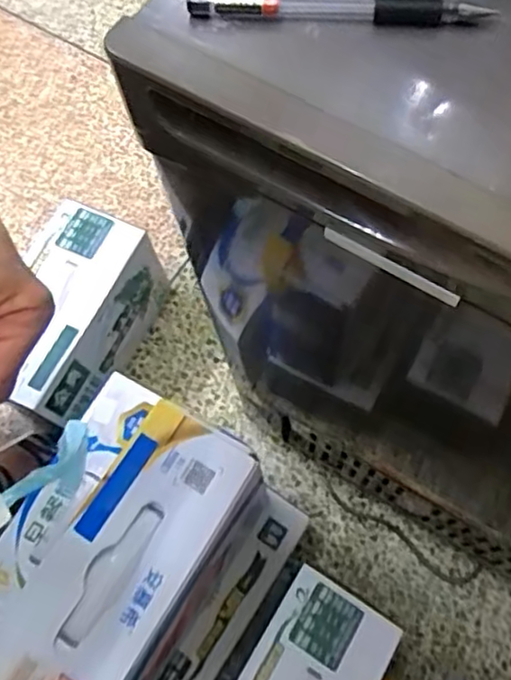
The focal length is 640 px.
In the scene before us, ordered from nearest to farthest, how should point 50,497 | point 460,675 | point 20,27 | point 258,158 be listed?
point 258,158, point 50,497, point 460,675, point 20,27

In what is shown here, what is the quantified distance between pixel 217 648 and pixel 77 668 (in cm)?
33.6

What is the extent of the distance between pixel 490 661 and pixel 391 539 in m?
0.205

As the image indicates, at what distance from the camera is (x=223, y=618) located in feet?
2.747

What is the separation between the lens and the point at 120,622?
54.6 centimetres

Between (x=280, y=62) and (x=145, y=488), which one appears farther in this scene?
(x=145, y=488)

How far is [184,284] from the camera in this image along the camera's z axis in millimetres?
1154

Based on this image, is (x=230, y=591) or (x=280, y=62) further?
(x=230, y=591)

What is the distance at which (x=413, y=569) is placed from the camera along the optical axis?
3.210ft

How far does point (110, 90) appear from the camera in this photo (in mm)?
1329

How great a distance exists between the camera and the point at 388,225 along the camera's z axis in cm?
26.8

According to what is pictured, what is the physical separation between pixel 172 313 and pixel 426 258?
88.8 centimetres

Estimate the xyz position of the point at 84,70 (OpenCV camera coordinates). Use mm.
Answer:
(-358, -582, 1349)

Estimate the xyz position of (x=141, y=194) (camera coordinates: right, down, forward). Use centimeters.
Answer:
(-20.8, -28.6, 122.0)

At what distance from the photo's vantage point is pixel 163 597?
54.9 cm

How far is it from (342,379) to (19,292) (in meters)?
0.661

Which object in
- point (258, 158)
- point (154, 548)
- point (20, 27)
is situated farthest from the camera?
point (20, 27)

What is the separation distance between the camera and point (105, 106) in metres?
1.319

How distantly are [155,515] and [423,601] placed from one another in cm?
56.7

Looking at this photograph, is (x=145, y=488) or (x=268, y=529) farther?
(x=268, y=529)

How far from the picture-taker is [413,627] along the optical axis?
0.960 m

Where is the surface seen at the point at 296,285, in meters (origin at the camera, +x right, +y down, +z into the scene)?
(0.044, -0.058, 0.623)

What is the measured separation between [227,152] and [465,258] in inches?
4.71
